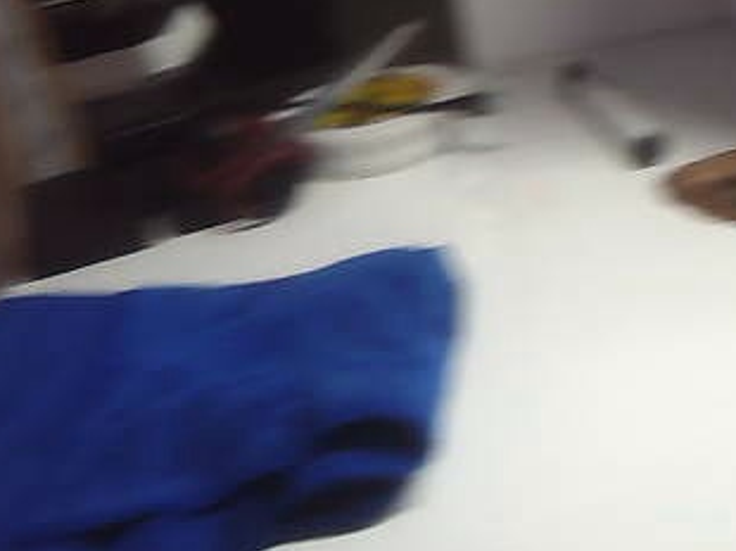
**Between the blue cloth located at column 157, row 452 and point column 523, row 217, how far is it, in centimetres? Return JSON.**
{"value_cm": 23.1}

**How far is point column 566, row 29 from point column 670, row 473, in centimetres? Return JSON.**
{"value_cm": 46.7}

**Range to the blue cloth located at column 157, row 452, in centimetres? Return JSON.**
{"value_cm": 38.7}

